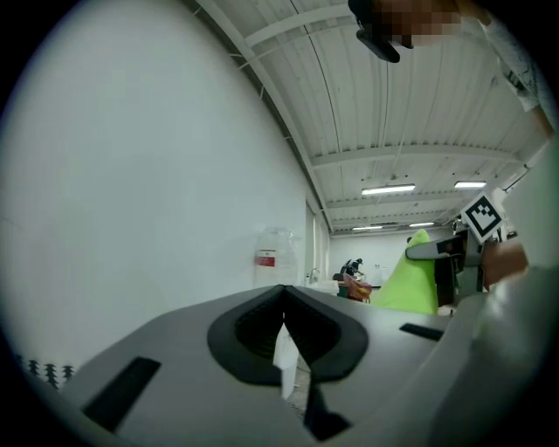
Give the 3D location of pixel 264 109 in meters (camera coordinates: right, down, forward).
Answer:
(-0.187, -1.251, 1.160)

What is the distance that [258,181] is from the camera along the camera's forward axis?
100.7cm

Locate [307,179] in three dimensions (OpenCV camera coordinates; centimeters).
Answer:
(55.5, -95.4, 266.9)

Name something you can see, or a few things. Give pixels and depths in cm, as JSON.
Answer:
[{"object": "red label", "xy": [266, 260], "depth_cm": 78.3}]

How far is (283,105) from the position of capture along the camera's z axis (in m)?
1.145

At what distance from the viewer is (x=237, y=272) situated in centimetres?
72.3

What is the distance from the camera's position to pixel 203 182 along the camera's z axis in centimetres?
56.2

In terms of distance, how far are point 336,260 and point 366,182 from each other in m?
3.711

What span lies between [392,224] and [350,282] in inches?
138.93

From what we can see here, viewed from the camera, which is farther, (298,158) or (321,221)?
(321,221)

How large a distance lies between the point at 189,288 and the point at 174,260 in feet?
0.456

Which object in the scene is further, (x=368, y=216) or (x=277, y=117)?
(x=368, y=216)

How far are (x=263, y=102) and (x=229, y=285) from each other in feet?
5.733

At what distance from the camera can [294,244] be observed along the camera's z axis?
0.891m

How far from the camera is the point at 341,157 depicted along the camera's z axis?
75.86 inches

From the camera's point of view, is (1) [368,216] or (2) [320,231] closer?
(2) [320,231]

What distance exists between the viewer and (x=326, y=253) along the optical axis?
4.813 meters

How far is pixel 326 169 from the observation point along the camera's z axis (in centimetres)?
242.5
